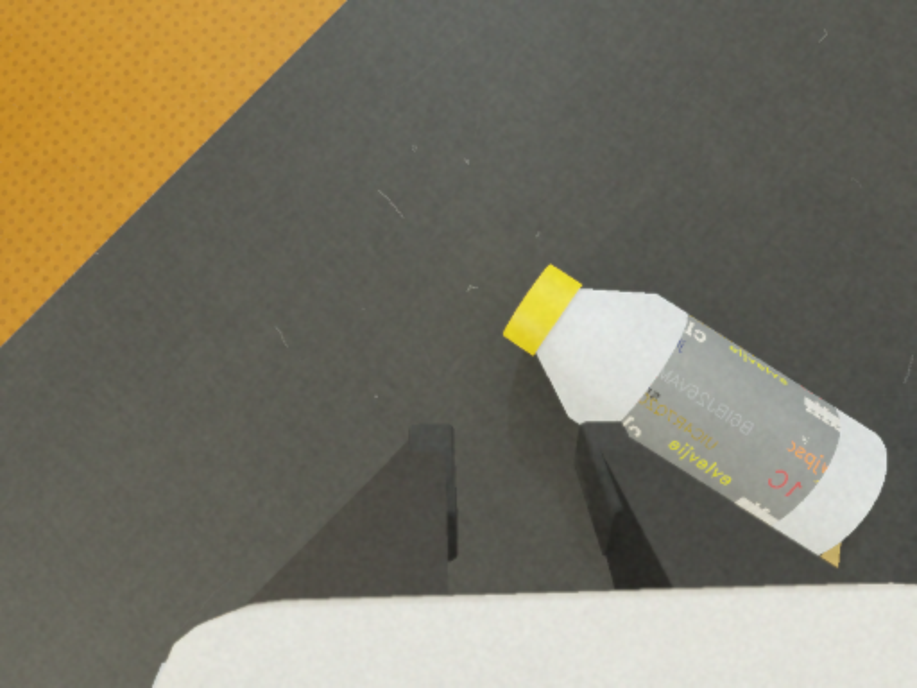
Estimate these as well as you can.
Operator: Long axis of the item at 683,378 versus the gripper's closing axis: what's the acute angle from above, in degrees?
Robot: 36°
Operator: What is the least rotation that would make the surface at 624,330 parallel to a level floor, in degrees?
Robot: 30°
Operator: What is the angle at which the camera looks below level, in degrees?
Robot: 82°
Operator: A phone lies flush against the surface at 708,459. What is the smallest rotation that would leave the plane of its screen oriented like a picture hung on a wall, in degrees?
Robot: 56°
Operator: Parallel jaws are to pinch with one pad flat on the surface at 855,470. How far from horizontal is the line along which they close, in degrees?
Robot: 76°
